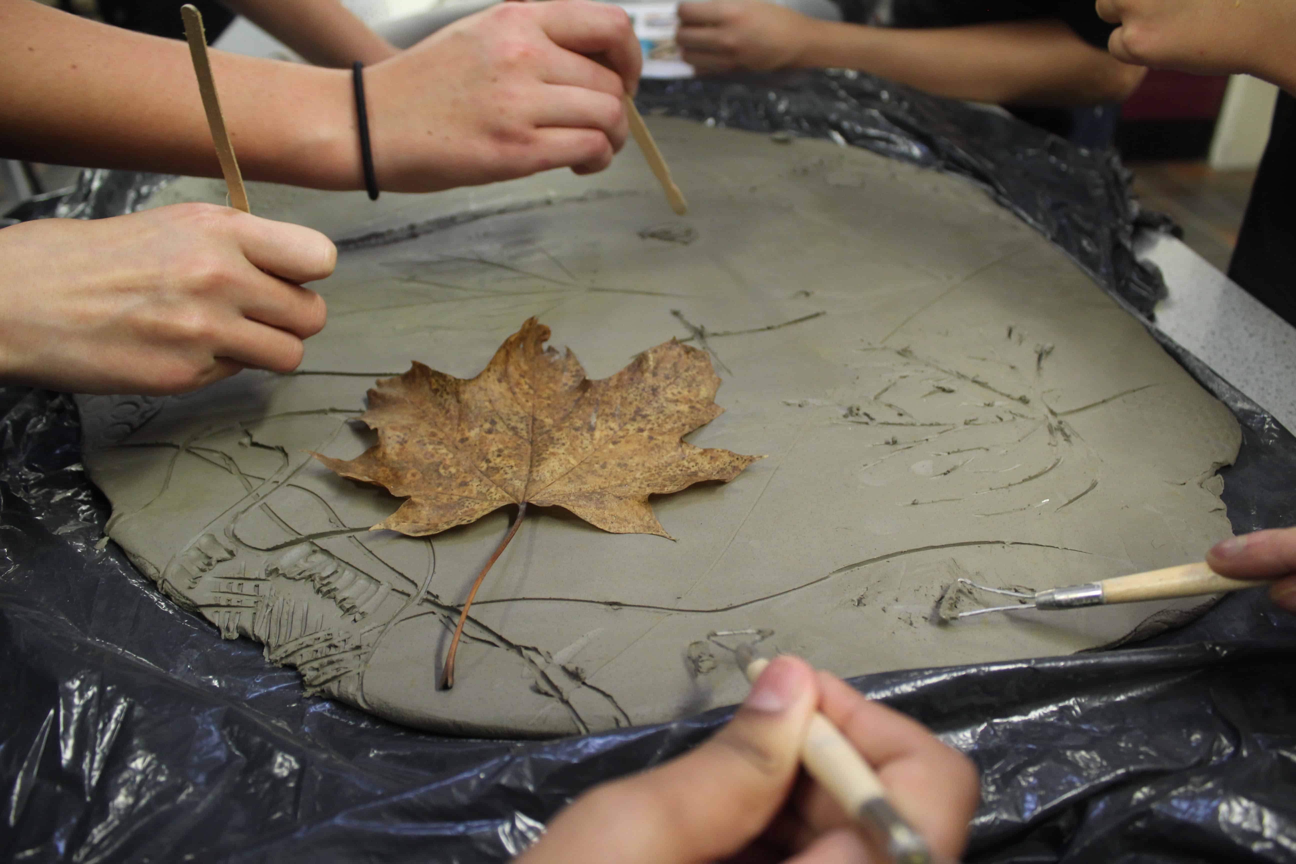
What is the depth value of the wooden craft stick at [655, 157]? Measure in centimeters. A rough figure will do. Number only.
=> 55
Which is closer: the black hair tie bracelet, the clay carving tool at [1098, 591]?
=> clay carving tool
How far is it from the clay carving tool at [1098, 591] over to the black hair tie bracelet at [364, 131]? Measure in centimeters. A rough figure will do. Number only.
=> 33
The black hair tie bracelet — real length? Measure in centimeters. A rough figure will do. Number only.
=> 6
